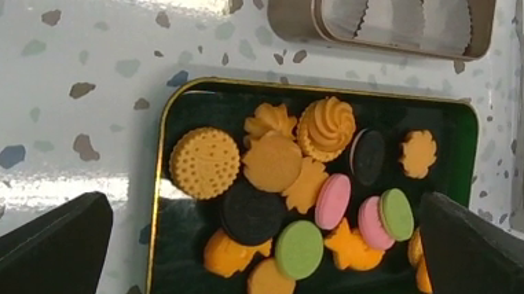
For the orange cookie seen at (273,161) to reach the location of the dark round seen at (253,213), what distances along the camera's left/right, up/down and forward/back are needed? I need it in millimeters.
13 millimetres left, 36 millimetres down and 1 millimetre back
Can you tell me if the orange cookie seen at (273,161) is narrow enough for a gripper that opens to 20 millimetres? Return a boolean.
false
